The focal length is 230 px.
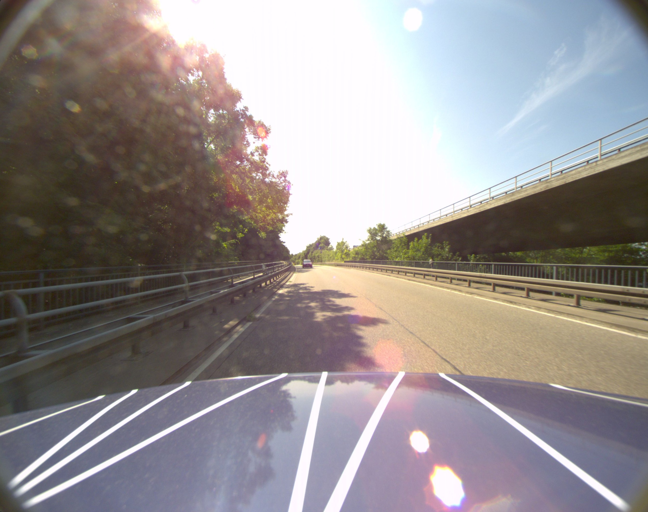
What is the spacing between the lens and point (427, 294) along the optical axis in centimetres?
959

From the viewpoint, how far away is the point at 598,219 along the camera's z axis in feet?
49.6

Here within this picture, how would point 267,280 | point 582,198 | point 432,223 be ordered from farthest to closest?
point 432,223
point 582,198
point 267,280

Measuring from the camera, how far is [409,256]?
20.0 metres

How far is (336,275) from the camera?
22.0 meters

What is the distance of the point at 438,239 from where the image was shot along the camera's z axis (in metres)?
33.2

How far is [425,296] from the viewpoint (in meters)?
9.00

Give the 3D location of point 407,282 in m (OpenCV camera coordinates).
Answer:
(5.03, 1.44, 13.95)

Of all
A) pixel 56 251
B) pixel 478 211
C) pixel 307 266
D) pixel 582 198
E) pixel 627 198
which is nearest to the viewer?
pixel 56 251

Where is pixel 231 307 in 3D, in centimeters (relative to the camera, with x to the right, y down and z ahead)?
(-298, 155, 726)

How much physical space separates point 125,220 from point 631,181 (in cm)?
2488

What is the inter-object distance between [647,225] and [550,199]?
4.57m

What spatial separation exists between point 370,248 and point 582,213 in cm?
2023

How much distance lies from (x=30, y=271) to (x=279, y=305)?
20.4ft

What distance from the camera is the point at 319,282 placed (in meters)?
14.9

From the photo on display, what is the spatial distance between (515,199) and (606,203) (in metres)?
4.72

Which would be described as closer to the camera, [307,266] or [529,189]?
[529,189]

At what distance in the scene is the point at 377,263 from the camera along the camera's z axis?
1021 inches

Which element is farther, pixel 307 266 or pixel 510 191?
pixel 307 266

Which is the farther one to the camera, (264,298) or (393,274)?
(393,274)

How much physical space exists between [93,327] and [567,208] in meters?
26.0

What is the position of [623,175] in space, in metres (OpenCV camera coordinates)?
(15.13, -4.23, 11.56)

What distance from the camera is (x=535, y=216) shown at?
61.9 ft
